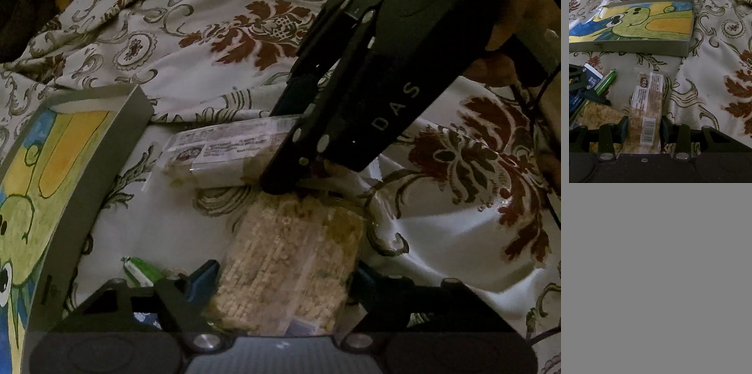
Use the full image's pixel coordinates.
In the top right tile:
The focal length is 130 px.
Input: Width across the barcode label at (x=648, y=131), please.
Output: 0.5 inches
Input: What's the camera's distance to the floral cloth at (x=738, y=81)?
Output: 6.2 inches
Input: Now determine: the grain pack at (x=602, y=115) or the barcode label at (x=648, y=131), which is farther from the camera?
Output: The grain pack
